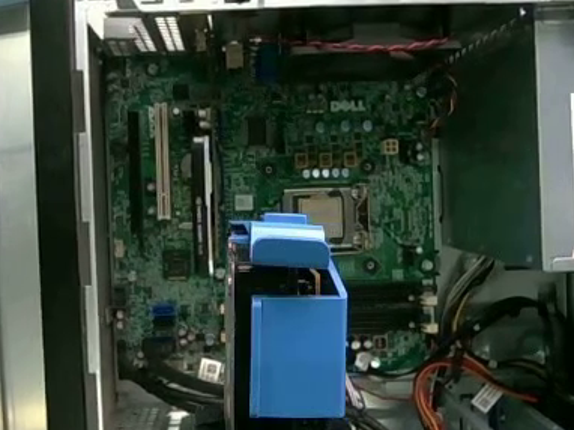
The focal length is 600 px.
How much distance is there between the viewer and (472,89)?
1.319 ft

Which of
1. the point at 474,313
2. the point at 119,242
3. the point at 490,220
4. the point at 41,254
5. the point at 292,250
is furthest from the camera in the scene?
the point at 474,313

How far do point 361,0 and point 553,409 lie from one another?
1.018 feet

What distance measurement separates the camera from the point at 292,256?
127 millimetres

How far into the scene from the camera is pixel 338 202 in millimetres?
449

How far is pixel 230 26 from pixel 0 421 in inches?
13.80

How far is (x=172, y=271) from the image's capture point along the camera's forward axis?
0.441 meters

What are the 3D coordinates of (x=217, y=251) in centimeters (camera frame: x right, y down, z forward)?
(-4.5, 2.3, 37.8)

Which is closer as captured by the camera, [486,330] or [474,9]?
[474,9]

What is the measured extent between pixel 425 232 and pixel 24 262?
0.310m

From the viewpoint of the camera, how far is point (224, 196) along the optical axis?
17.46 inches

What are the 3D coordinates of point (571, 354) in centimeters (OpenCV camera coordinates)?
(21.6, 10.6, 47.3)

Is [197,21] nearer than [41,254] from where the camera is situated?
No

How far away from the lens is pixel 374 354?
0.457m

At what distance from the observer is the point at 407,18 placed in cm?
30.9

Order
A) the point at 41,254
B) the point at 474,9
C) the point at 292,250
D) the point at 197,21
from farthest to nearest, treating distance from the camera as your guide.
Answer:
the point at 197,21 > the point at 474,9 > the point at 41,254 > the point at 292,250

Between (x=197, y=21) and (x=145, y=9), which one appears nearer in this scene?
(x=145, y=9)

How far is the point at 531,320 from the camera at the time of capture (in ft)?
1.580

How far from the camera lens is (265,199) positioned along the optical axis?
448mm

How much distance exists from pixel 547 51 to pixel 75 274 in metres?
0.268

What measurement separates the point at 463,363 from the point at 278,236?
0.344m

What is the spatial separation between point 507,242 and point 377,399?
0.560 feet

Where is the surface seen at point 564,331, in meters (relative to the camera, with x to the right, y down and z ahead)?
(0.212, 0.089, 0.476)
